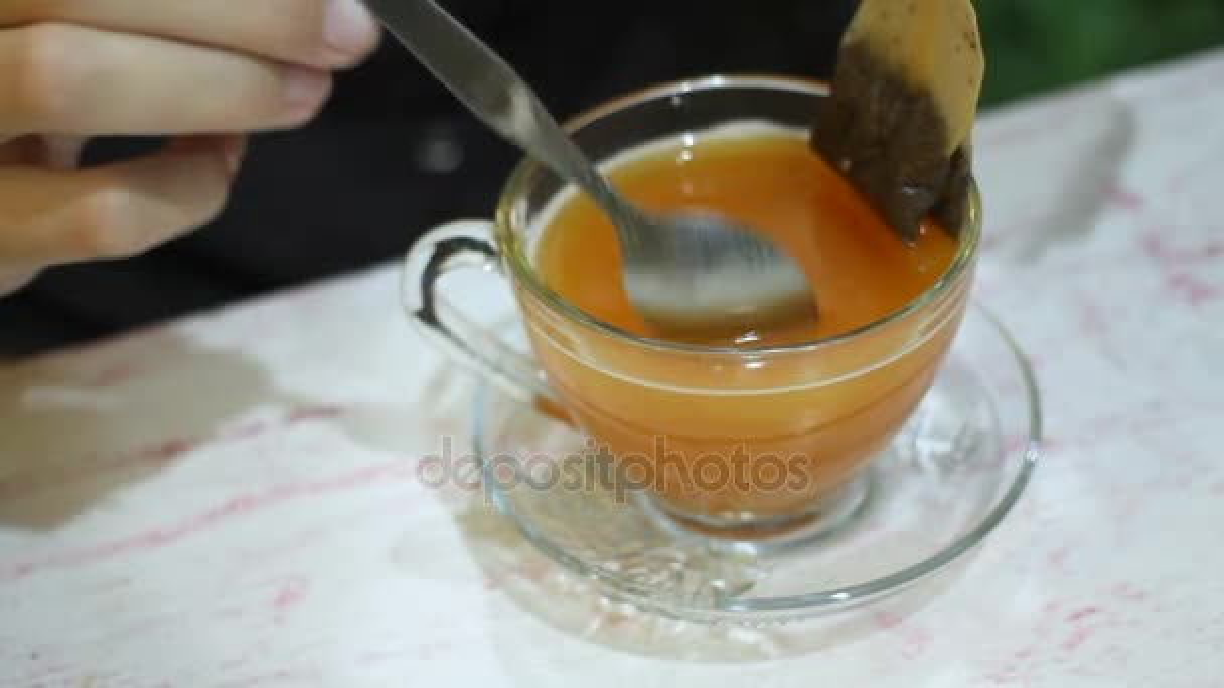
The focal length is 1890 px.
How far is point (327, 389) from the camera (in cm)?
41.9
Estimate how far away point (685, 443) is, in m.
0.351
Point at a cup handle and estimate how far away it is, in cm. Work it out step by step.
Position in the image: (453, 320)
Edge pixels: (425, 234), (534, 405)
Apparent size = √((534 - 425)² + (405 - 234)²) = 203 px
Actual size ≈ 4.1 cm
Depth = focal length × actual size / apparent size = 1890 × 4.1 / 203 = 38.2 cm
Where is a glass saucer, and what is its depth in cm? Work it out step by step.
Position in the image: (788, 572)
Edge pixels: (526, 536), (1033, 467)
Apparent size = √((1033 - 526)² + (536 - 467)²) = 512 px
Actual size ≈ 10.2 cm
Depth = focal length × actual size / apparent size = 1890 × 10.2 / 512 = 37.7 cm
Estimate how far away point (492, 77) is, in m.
0.347
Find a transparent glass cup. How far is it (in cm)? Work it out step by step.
Position in the image: (685, 391)
Edge pixels: (443, 226), (890, 439)
Apparent size = √((890 - 443)² + (439 - 226)²) = 495 px
Actual size ≈ 9.3 cm
Depth = focal length × actual size / apparent size = 1890 × 9.3 / 495 = 35.5 cm
